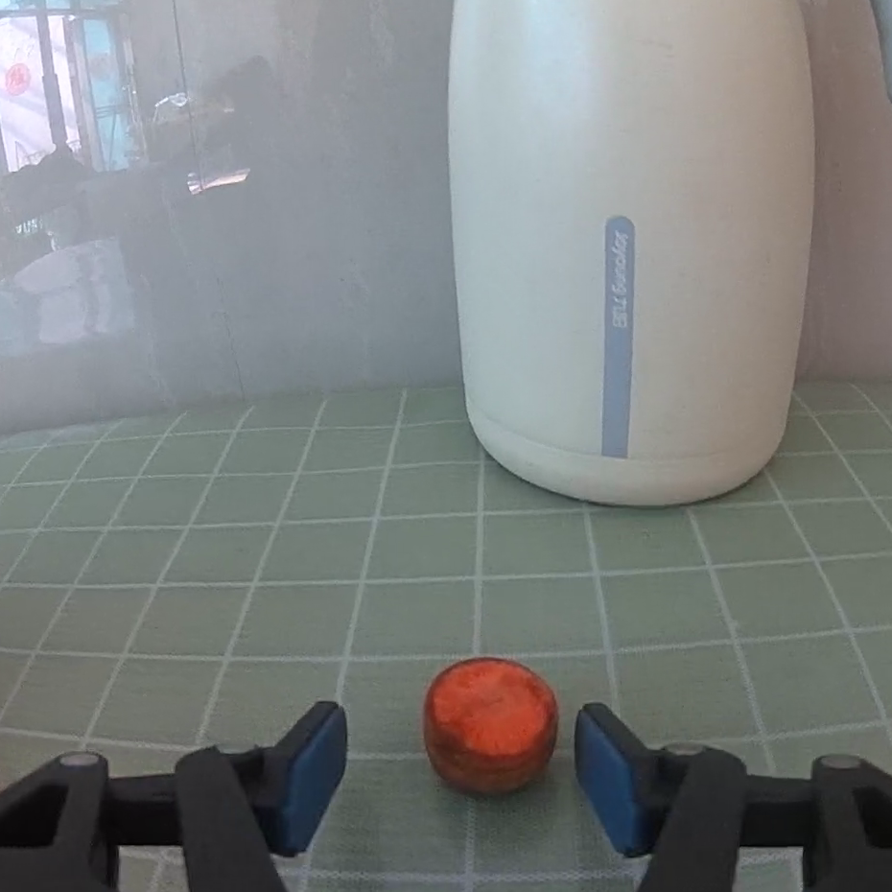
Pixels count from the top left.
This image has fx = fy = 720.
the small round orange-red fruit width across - 0.028 m.
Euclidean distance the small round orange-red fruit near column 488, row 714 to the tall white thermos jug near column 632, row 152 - 0.152 m.
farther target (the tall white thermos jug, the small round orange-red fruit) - The tall white thermos jug.
